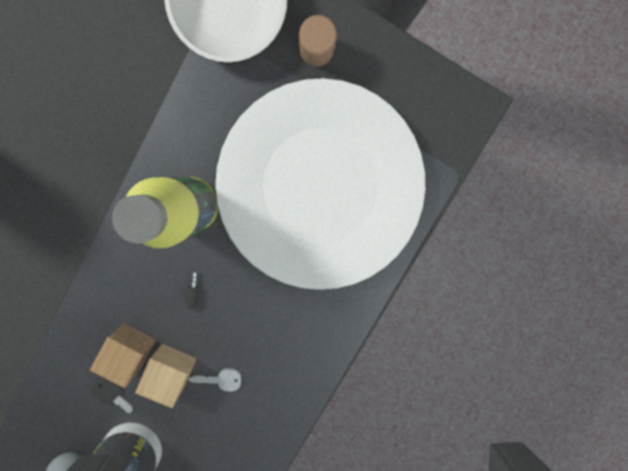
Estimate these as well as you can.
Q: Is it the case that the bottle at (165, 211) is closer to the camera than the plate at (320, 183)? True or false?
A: True
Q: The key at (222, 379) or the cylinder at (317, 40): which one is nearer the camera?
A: cylinder
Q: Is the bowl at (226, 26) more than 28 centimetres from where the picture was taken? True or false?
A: True
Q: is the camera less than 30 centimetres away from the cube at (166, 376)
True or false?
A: False
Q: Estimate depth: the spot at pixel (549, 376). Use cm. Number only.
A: 118.4
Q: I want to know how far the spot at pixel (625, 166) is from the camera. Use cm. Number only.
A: 111.2
